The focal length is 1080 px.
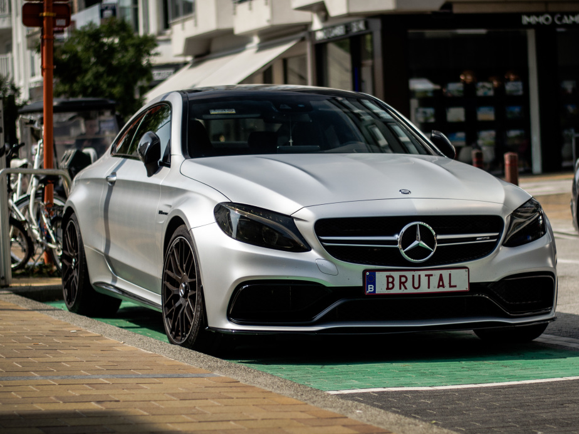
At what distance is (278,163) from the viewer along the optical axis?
6.09 metres

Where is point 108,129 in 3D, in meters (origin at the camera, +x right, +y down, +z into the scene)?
(-3.28, -1.58, 19.71)

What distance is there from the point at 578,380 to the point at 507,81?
25471 millimetres

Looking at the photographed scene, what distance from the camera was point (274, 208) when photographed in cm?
551

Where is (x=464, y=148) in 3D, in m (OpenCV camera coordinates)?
(4.85, -1.89, 29.84)

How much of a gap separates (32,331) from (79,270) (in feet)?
5.26

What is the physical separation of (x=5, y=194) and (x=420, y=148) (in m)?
3.89

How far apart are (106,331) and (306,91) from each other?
2.12m

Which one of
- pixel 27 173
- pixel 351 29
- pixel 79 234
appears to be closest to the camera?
pixel 79 234

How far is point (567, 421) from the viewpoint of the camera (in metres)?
4.19

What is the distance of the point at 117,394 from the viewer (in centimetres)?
433

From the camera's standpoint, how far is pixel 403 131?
23.2 feet

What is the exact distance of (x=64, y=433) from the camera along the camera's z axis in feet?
11.9

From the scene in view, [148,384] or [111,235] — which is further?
[111,235]

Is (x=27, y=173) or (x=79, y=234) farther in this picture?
(x=27, y=173)

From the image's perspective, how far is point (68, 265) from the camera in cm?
819

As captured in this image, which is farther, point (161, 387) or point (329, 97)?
point (329, 97)

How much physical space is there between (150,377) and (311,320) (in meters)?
1.08

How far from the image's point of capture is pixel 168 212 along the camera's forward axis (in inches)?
243

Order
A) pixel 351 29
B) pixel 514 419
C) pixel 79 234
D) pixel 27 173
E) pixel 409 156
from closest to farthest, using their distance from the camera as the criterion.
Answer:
1. pixel 514 419
2. pixel 409 156
3. pixel 79 234
4. pixel 27 173
5. pixel 351 29

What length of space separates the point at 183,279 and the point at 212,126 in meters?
1.22

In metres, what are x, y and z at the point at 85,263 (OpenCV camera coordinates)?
(-1.47, 0.34, 7.81)

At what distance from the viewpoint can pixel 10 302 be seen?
7.84 metres
